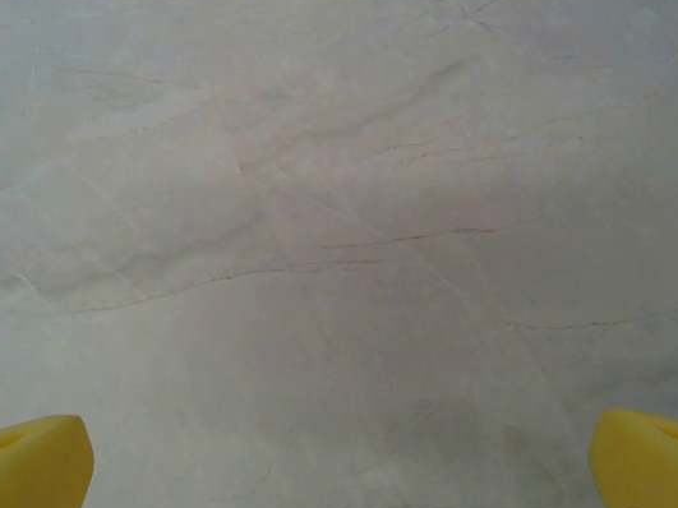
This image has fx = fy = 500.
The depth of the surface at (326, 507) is 15 cm.
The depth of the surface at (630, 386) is 15 cm.
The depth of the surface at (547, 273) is 16 cm.
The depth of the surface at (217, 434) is 16 cm.
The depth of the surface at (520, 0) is 20 cm.
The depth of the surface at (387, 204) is 18 cm.
